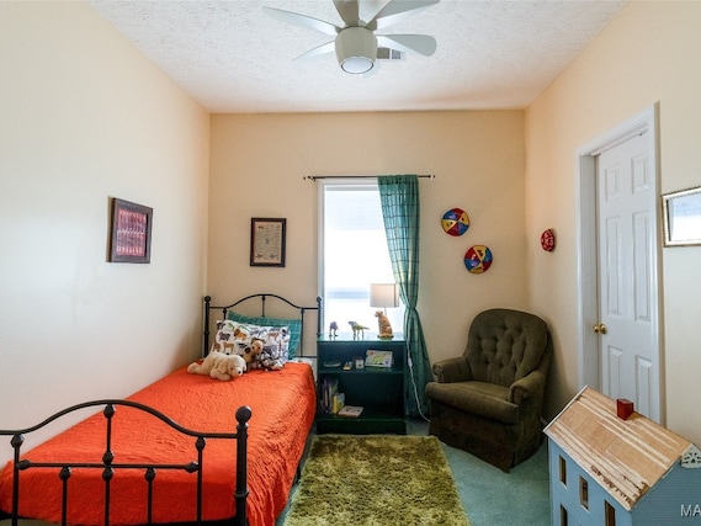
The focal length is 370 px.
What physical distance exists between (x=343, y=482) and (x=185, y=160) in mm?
2826

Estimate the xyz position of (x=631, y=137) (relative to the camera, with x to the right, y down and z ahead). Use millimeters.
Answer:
(1671, -747, 2109)

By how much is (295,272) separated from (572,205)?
243 cm

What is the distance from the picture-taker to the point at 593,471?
4.60 ft

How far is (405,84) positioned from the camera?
2.99 meters

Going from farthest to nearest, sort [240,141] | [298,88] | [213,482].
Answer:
[240,141] > [298,88] > [213,482]

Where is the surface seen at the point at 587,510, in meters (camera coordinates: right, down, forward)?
(0.97, 1.01, 1.46)

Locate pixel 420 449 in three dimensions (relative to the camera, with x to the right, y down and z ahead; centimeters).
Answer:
(53, 139, 272)

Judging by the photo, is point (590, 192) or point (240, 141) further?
point (240, 141)

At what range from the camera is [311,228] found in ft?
11.7

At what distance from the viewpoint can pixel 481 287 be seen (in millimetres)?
3430

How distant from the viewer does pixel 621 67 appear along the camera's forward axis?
2072 mm

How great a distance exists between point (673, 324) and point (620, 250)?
696 mm

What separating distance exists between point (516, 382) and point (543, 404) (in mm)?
789

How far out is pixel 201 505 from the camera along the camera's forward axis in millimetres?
1435

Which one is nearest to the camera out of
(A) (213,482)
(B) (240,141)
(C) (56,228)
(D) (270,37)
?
(A) (213,482)

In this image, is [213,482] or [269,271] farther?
[269,271]

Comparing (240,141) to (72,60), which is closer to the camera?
(72,60)

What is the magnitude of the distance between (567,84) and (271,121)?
2577mm

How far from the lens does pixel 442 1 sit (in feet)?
6.79

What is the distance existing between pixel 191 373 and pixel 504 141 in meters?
3.43

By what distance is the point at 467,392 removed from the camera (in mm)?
2658

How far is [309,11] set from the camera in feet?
7.26
